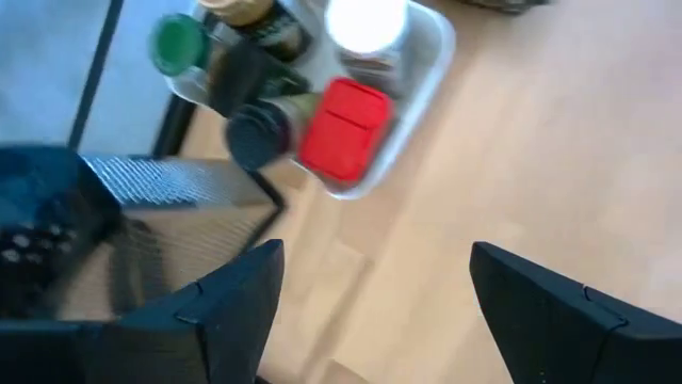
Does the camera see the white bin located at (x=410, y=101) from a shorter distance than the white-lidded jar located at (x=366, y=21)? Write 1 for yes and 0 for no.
0
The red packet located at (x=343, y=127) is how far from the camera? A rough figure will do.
roughly 0.24 meters
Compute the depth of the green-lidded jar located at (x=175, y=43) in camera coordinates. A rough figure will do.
roughly 0.24 meters
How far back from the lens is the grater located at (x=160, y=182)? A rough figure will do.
roughly 0.21 meters
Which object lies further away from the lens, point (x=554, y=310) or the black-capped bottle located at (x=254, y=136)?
the black-capped bottle located at (x=254, y=136)
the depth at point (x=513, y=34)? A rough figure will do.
roughly 0.28 meters
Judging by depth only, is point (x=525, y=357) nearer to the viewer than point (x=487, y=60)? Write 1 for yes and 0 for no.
1
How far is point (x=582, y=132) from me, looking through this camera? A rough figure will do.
roughly 0.27 meters
